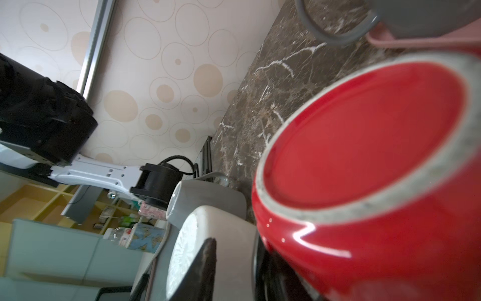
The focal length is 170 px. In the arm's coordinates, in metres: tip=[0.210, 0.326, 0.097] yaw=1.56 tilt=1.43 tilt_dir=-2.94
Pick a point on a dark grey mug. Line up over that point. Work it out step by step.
Dark grey mug: pixel (411, 18)
Going straight down, the gripper lands at: (334, 271)
Gap right in the picture ≈ 0.142 m
Gap up in the picture ≈ 0.111 m
Picture right, in the arm's axes = (cos(yaw), sin(yaw)) = (cos(1.56), sin(1.56)) = (0.011, 1.000)
Picture up, in the arm's axes = (-sin(yaw), cos(yaw)) = (-1.000, 0.011)
Move = gap right × picture right + gap up × picture up = 0.142 × (0.011, 1.000) + 0.111 × (-1.000, 0.011) = (-0.109, 0.143) m
New position = tip + move = (0.210, 0.326) + (-0.109, 0.143) = (0.101, 0.469) m
Length of the move = √((-0.109)² + 0.143²) = 0.180 m
Lined up before the move (within 0.02 m)? 0.180 ≥ 0.02, so no
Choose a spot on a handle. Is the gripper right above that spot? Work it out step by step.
Handle: pixel (361, 27)
Going straight down, the gripper lands at: (334, 271)
Gap right in the picture ≈ 0.125 m
Gap up in the picture ≈ 0.136 m
Picture right, in the arm's axes = (cos(yaw), sin(yaw)) = (cos(1.56), sin(1.56)) = (0.011, 1.000)
Picture up, in the arm's axes = (-sin(yaw), cos(yaw)) = (-1.000, 0.011)
Move = gap right × picture right + gap up × picture up = 0.125 × (0.011, 1.000) + 0.136 × (-1.000, 0.011) = (-0.135, 0.126) m
New position = tip + move = (0.210, 0.326) + (-0.135, 0.126) = (0.075, 0.452) m
Length of the move = √((-0.135)² + 0.126²) = 0.185 m
Lined up (within 0.02 m)? 0.185 ≥ 0.02, so no
